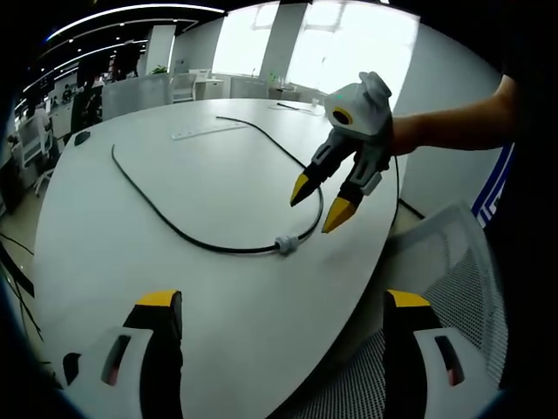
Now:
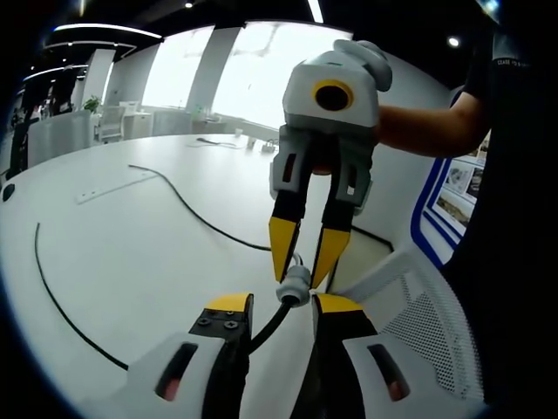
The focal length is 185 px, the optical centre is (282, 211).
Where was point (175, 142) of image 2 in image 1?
[257, 104]
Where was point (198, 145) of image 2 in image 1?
[279, 108]
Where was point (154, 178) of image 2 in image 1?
[247, 127]
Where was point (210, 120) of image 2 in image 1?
[285, 89]
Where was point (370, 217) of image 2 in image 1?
[432, 205]
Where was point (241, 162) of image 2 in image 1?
[318, 127]
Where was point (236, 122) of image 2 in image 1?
[311, 93]
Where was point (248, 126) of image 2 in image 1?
[322, 97]
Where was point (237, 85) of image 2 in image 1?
[311, 58]
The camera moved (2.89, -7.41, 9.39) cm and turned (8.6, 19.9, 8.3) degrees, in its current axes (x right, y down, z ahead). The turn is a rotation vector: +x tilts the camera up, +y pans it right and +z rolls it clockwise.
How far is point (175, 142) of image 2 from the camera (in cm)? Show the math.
In image 1: (257, 104)
Lens distortion: too large to triangulate
Estimated depth ≈ 94.1 cm
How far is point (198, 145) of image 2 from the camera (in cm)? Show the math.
In image 1: (279, 108)
Lens distortion: too large to triangulate
Estimated depth ≈ 101.3 cm
